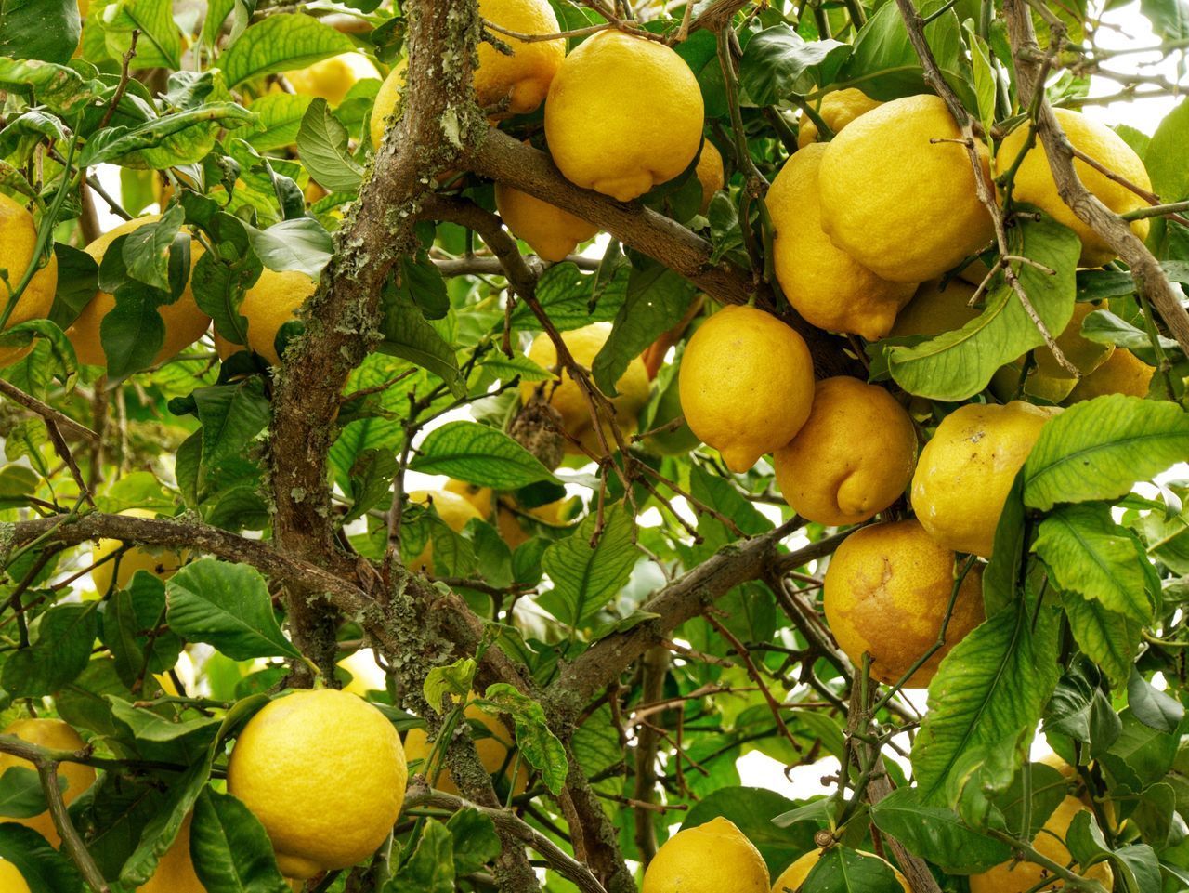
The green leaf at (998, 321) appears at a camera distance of 71 cm.
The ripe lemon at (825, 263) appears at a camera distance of 78 cm.
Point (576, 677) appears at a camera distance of 89 cm.
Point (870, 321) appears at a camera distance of 79 cm.
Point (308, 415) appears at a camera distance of 79 cm.
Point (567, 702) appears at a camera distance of 87 cm.
